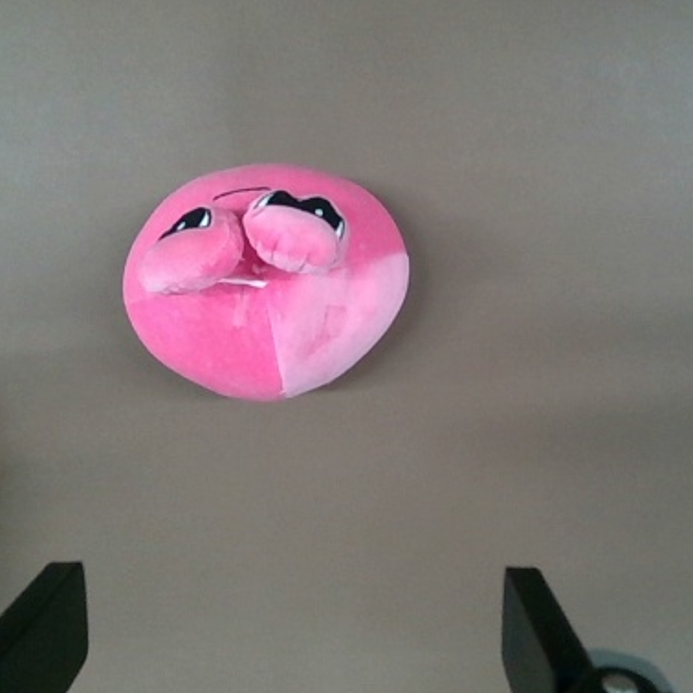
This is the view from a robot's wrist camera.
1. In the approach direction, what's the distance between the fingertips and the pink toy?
24.7 cm
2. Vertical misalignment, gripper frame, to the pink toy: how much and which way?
6.4 cm up
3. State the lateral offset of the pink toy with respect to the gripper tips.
3.2 cm left
